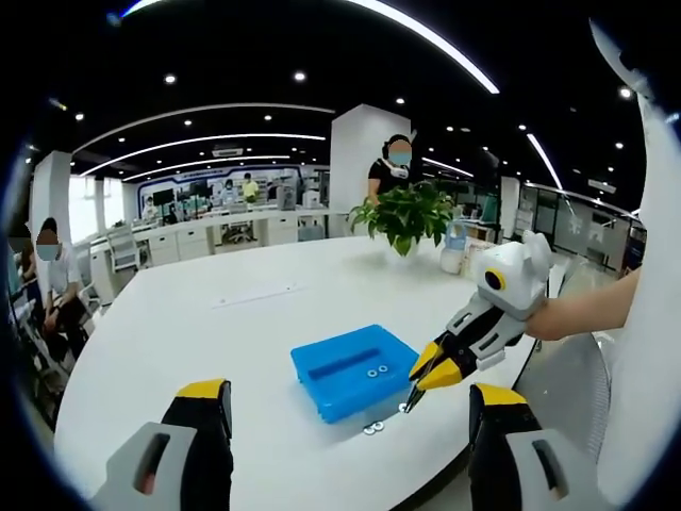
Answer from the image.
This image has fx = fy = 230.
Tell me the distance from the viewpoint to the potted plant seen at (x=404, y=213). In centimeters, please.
71.7 cm
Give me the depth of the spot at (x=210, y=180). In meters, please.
4.515 m
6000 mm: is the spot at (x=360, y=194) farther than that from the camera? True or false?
False
